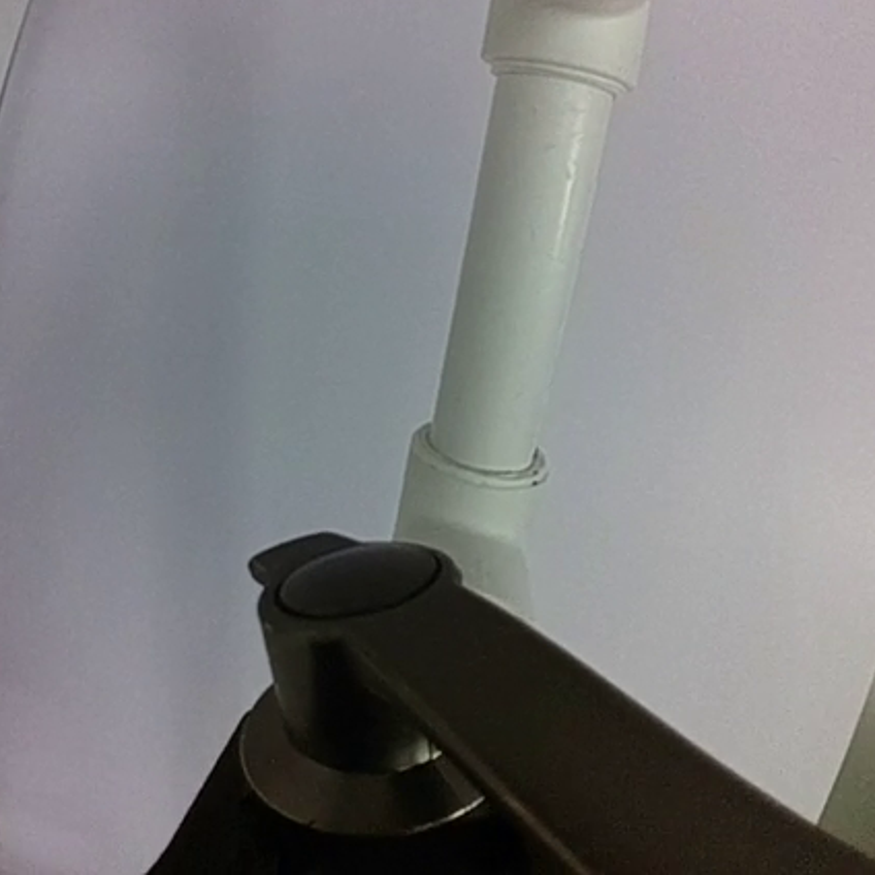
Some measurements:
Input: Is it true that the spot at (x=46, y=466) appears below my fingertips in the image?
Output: No.
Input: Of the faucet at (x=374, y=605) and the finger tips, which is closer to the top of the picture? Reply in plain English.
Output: The faucet at (x=374, y=605) is nearer the top of the picture than the finger tips.
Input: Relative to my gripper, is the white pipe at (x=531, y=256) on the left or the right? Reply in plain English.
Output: Hmm, right.
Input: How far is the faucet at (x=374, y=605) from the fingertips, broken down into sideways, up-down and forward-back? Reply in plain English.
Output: Go 0.2 cm left, 4.0 cm up and 1.1 cm back.
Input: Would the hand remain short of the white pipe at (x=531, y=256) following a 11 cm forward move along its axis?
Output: No.
